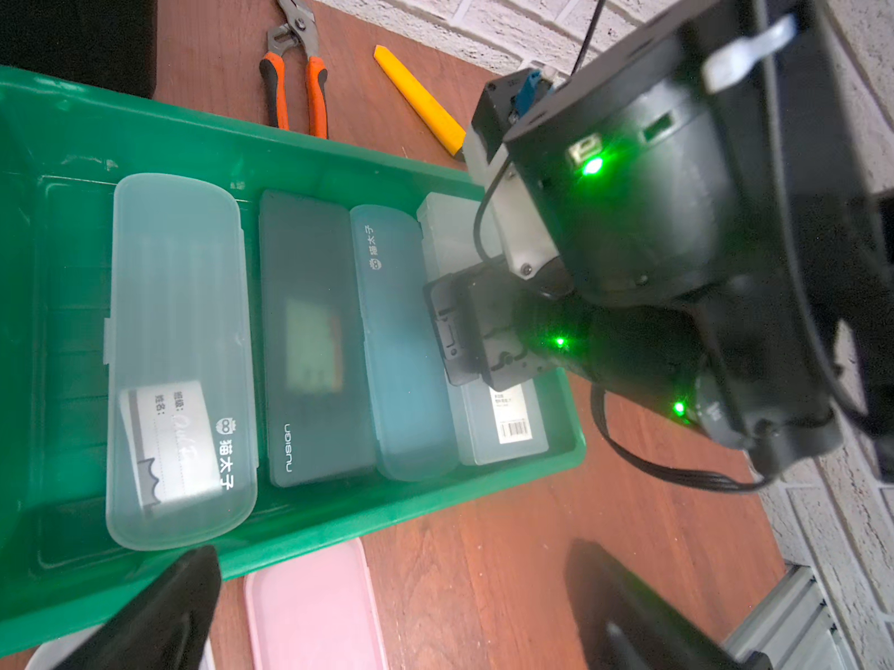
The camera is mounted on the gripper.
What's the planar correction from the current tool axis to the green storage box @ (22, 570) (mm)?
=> 175 mm to the left and 79 mm down
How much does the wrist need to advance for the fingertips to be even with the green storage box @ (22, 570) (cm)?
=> 5.0 cm
